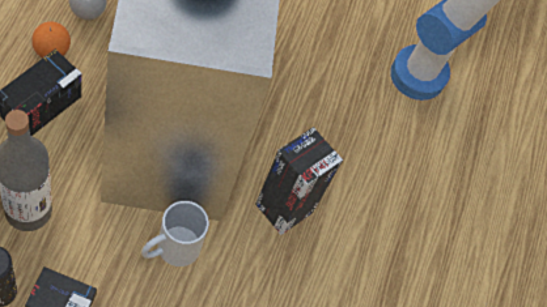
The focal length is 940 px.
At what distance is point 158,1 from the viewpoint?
114.7cm

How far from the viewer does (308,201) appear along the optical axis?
4.780 feet

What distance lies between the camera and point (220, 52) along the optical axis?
3.707 feet

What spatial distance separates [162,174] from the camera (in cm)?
138.6

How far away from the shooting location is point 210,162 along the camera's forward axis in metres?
1.338

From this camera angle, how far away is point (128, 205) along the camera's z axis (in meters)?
1.500

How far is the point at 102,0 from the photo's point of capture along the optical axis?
5.282 ft

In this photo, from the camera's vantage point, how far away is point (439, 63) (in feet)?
5.334

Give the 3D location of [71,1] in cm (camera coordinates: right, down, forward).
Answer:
(-35.1, -26.4, 160.4)

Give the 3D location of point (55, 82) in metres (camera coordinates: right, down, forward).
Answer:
(-0.352, -0.115, 1.490)

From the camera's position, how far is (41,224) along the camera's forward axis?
1.445m
